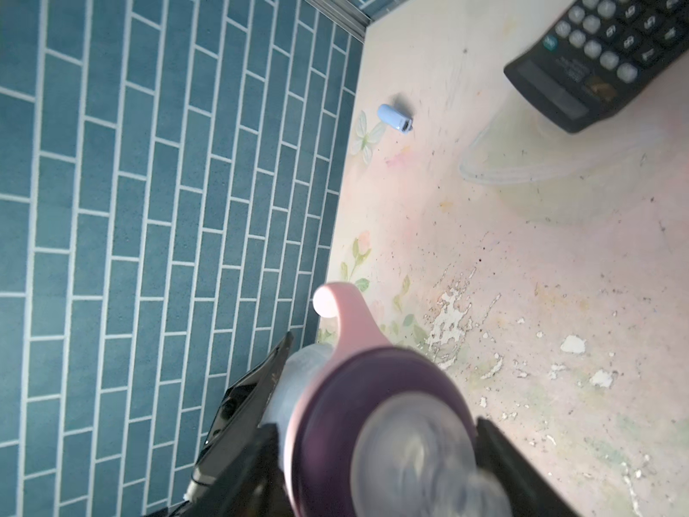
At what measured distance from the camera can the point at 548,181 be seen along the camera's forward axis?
0.307 meters

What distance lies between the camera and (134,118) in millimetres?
482

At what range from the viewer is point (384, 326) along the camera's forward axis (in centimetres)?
49.1

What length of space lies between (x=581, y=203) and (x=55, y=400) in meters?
0.771

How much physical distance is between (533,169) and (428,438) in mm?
342

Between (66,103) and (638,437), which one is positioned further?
(66,103)

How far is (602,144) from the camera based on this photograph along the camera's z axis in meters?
0.271

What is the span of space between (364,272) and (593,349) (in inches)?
13.96

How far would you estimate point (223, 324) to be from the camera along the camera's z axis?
0.608m

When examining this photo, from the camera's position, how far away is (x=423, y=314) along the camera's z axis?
42.8 cm

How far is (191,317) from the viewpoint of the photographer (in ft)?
1.886

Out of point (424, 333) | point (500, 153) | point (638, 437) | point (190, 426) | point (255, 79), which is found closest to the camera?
point (638, 437)

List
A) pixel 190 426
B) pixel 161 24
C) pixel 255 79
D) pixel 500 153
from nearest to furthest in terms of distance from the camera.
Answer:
pixel 500 153, pixel 161 24, pixel 255 79, pixel 190 426

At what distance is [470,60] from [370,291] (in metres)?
0.366

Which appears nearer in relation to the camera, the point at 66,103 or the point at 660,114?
the point at 660,114

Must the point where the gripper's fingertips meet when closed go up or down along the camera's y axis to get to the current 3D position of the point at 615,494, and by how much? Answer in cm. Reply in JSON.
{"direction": "down", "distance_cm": 14.7}

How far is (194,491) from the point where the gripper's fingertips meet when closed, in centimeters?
22.6

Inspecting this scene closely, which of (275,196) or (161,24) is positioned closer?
(161,24)

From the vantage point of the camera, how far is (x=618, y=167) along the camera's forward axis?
259 millimetres

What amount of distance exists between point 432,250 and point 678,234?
252 millimetres

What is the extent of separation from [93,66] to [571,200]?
0.641 m

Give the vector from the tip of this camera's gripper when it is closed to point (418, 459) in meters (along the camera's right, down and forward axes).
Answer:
(0.012, -0.001, -0.015)

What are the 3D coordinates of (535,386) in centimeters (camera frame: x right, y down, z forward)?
(21.0, 13.1, 29.7)

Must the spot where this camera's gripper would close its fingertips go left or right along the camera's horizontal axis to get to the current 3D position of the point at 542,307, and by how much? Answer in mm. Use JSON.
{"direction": "right", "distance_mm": 209}

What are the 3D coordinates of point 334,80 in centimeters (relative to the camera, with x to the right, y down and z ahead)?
(-1.8, -35.6, 64.4)

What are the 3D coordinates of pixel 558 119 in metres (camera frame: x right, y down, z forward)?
(0.211, -0.127, 0.272)

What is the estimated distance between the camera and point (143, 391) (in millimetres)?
553
